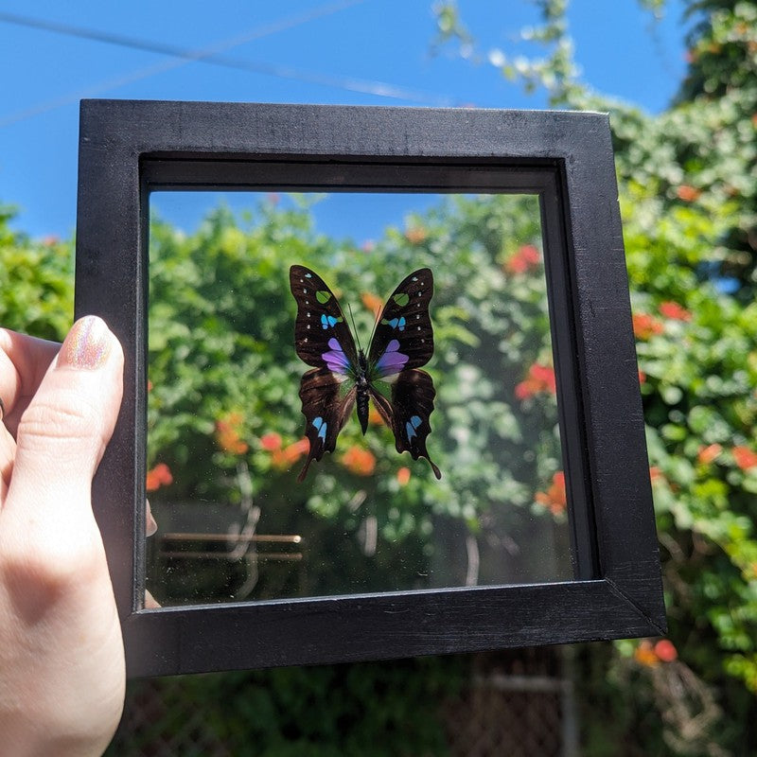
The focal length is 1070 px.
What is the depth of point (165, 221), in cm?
29.6
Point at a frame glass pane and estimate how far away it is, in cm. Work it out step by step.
Location: (365, 476)
Endpoints: (149, 378), (558, 431)
Size in the image = sqrt((558 - 149)^2 + (431 - 378)^2) = 412 px
Actual size: about 11.8 cm
Depth = focal length * actual size / size in the image = 1070 * 11.8 / 412 = 30.6 cm
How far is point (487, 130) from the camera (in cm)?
29.7
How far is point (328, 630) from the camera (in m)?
0.27
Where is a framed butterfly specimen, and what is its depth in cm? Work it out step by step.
Location: (383, 379)
Endpoints: (199, 105), (554, 640)
Size in the image = sqrt((554 - 199)^2 + (640 - 105)^2) = 642 px
Actual size: about 17.6 cm
Depth = focal length * actual size / size in the image = 1070 * 17.6 / 642 = 29.3 cm
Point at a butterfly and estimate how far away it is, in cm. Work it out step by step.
Location: (365, 371)
Endpoints: (312, 271), (437, 477)
Size in the image = sqrt((437 - 312)^2 + (477 - 271)^2) = 241 px
Actual size: about 6.8 cm
Depth = focal length * actual size / size in the image = 1070 * 6.8 / 241 = 30.2 cm
